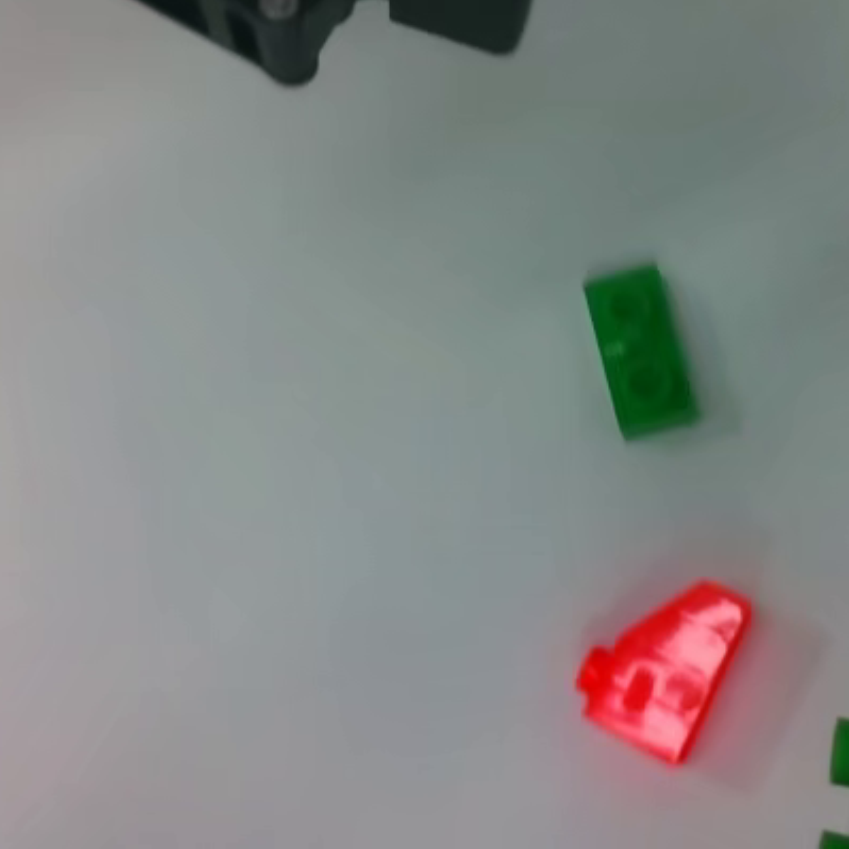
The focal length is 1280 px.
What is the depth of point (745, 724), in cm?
23.9
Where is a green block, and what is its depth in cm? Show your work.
Location: (628, 307)
Edge pixels: (620, 272), (661, 429)
Span in the image = √((661 − 620)² + (429 − 272)²) = 162 px
Physical span ≈ 3.2 cm
Depth = focal length × physical span ÷ span in the image = 1280 × 3.2 ÷ 162 = 25.3 cm
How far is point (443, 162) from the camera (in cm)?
27.7
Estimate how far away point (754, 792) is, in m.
0.24
